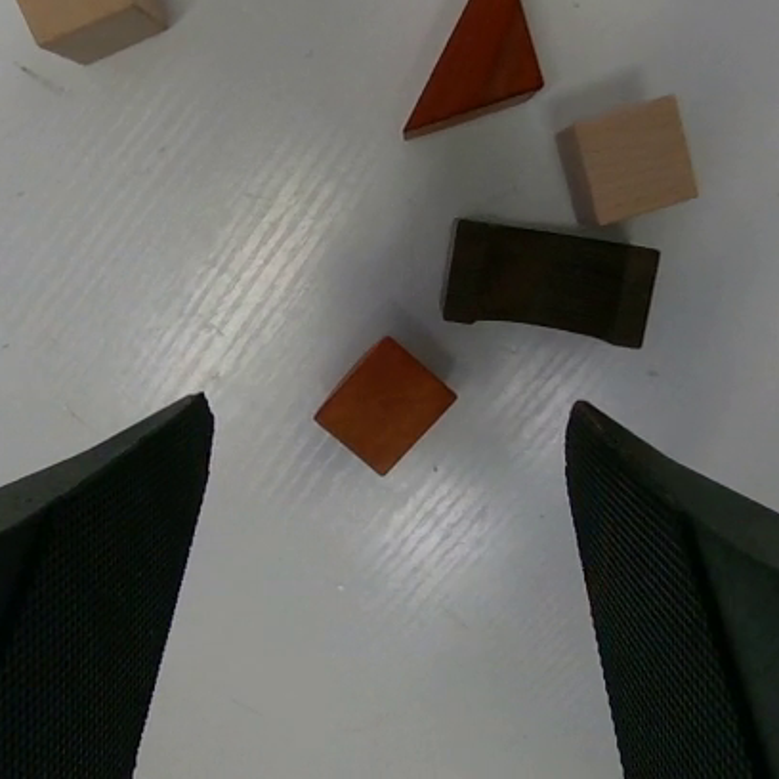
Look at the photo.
Between the red triangle and the reddish cube near 382,407, the one farther from the gripper's fingertips is the red triangle.
Direction to move the gripper sideways, toward the dark arch: right.
Horizontal move in the image needed to bring the tan cube near 627,161 to the red triangle: left.
The way the reddish cube near 382,407 must go, vertically in the frame, to land at the tan cube near 627,161 is up.
Considering only the image's vertical axis, the way the dark arch lies from the red triangle is down.
